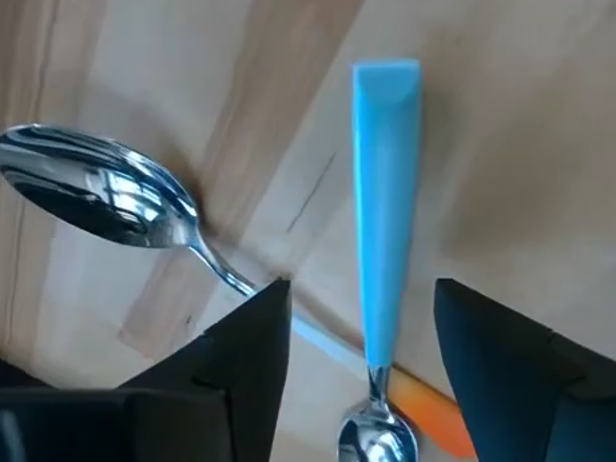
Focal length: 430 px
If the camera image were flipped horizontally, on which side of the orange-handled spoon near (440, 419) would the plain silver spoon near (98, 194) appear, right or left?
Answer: right
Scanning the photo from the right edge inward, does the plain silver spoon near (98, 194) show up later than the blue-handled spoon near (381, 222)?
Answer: yes
